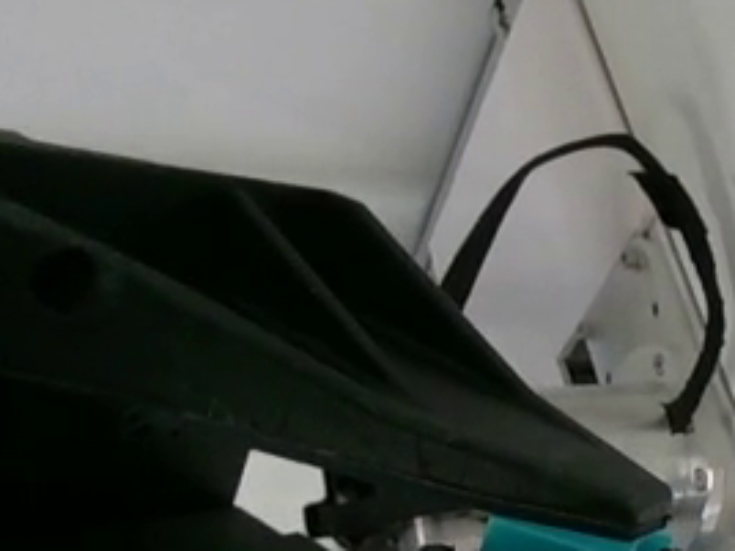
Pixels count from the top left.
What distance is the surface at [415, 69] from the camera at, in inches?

Approx. 30.1 in.

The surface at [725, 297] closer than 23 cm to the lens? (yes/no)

No.

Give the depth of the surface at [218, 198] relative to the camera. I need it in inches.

Approx. 6.7 in.

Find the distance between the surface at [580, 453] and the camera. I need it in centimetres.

Approx. 14.1 cm.

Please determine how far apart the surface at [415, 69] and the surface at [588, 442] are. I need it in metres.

Approx. 0.637 m.

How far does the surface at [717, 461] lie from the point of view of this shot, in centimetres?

Approx. 43.8 cm.

